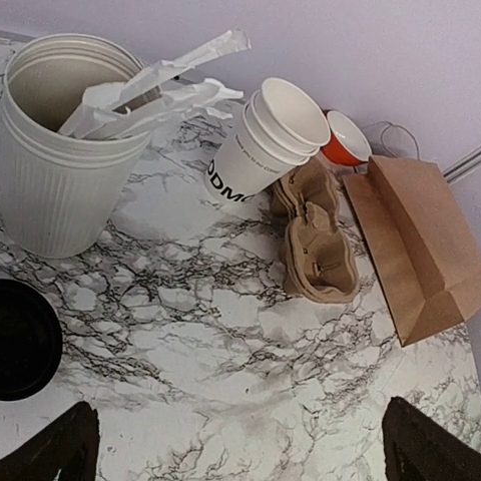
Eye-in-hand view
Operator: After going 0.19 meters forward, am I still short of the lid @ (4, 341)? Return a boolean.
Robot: False
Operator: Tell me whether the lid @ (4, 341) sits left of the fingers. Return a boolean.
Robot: True
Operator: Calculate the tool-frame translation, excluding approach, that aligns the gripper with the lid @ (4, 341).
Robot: Left 0.177 meters, down 0.064 meters
